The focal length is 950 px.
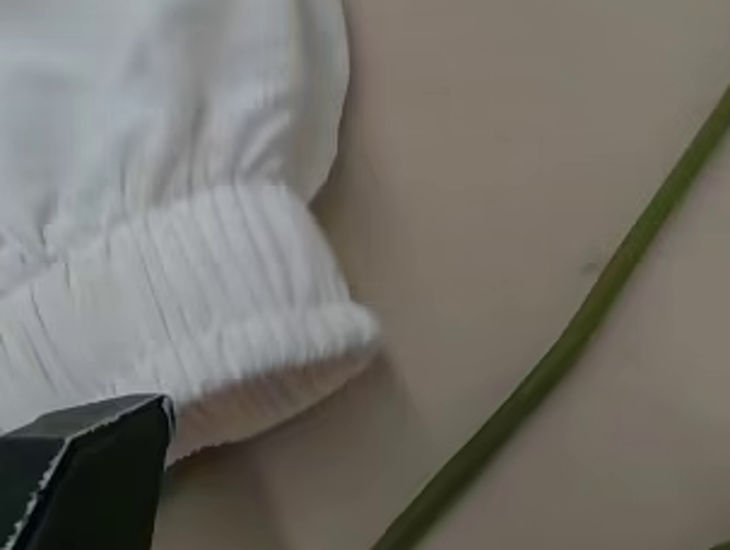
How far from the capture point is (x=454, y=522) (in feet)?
0.42

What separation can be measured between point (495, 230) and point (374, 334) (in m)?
0.04

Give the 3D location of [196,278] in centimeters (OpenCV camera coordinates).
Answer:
(-2.1, 0.1, 12.3)

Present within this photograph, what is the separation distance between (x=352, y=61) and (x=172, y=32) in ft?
0.13

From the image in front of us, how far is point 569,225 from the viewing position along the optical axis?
0.15 m

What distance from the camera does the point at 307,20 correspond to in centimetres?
15.8

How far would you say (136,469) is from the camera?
0.284ft

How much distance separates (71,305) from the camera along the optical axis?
4.77 inches

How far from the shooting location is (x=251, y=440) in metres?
0.13

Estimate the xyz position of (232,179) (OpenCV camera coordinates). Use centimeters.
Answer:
(-1.7, -1.2, 12.8)

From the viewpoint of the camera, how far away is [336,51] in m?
0.16

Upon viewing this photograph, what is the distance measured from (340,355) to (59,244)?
0.129 ft

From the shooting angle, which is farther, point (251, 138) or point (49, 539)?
point (251, 138)

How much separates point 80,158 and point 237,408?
0.133 feet

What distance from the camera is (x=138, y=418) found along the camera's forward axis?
88mm

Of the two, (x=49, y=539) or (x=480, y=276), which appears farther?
(x=480, y=276)

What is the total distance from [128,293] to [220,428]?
0.02m

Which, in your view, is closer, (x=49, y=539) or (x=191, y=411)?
(x=49, y=539)

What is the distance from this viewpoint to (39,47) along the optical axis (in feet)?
0.46

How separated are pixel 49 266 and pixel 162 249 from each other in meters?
0.01

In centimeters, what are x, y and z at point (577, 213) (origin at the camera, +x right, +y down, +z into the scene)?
(3.4, -1.0, 15.3)
